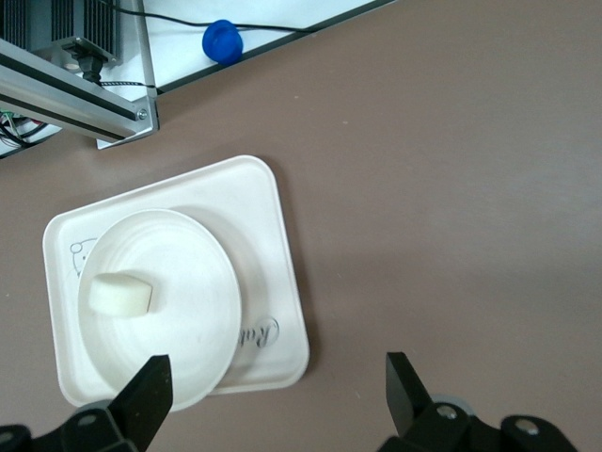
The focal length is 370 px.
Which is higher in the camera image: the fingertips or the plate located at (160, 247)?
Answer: The plate located at (160, 247)
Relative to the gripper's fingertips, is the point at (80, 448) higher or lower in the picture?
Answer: Lower
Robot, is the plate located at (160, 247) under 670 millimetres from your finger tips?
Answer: Yes
